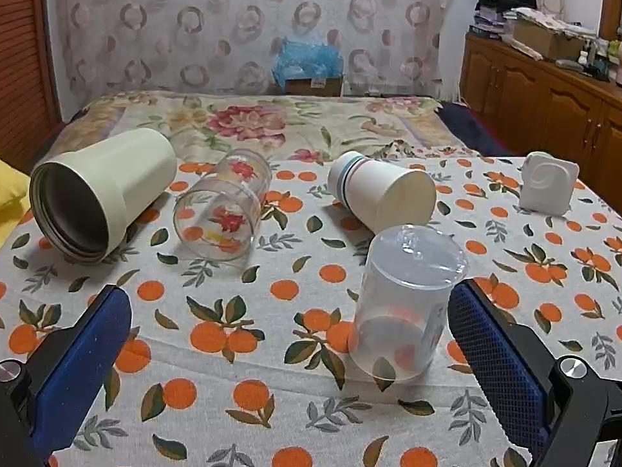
[request] Could you tell me how long the white paper cup at (382, 194) is in the real world, in cm?
[reply] ~10.0cm
[request] Quick one: is the white paper cup at (382, 194) under 10cm wide? True or false?
[reply] true
[request] what's the real distance the orange-print cloth at (235, 441) to the white paper cup at (382, 194)
Use cm.
[reply] ~20.6cm
[request] Farther one, the orange-print cloth at (235, 441) or the white paper cup at (382, 194)?
[reply] the white paper cup
